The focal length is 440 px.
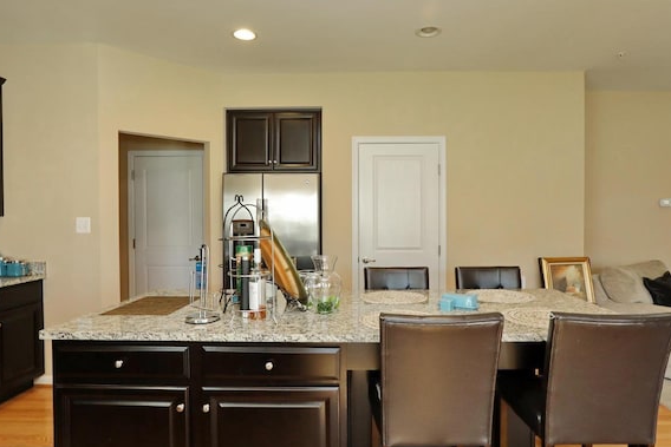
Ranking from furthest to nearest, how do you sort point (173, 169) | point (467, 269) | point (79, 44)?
point (173, 169)
point (79, 44)
point (467, 269)

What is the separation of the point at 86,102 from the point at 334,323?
2862 millimetres

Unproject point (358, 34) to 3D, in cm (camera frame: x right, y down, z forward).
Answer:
(17, -138, 322)

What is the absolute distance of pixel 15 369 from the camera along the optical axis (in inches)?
126

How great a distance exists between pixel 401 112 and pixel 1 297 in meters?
3.46

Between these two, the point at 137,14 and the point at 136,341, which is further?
the point at 137,14

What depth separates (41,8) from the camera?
2.88 m

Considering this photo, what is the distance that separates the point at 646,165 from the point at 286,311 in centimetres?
463

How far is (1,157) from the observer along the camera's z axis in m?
3.49

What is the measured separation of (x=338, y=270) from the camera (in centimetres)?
416

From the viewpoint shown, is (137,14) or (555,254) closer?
(137,14)

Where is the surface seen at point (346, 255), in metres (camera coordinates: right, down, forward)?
(0.11, 0.30, 4.18)

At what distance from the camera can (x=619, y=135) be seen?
15.5 feet

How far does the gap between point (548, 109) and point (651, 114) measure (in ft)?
5.20

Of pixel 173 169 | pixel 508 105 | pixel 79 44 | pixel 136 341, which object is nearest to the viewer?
pixel 136 341

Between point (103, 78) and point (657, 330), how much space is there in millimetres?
3836

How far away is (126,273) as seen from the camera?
16.7ft

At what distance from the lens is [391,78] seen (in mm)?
4116

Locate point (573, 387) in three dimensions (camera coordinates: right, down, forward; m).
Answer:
(0.85, 0.59, 1.56)

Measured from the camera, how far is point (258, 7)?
2.81m

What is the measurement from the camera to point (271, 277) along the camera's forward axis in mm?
2071

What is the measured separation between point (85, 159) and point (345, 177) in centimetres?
215

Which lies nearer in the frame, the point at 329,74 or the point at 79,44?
the point at 79,44
